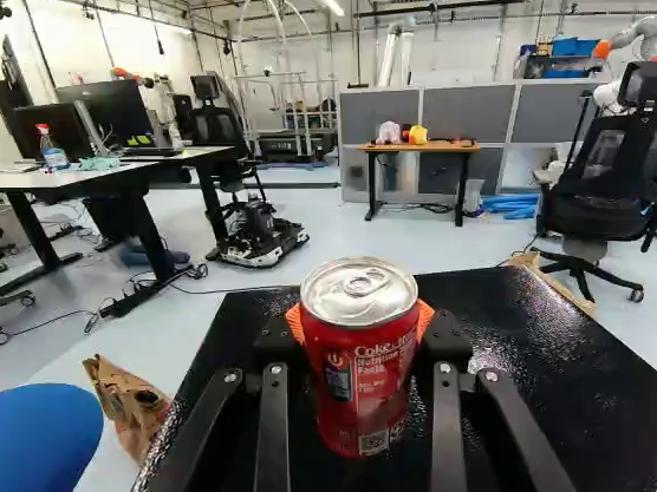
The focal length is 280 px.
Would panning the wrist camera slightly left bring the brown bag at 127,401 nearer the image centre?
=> yes
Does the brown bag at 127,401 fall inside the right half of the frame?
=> no
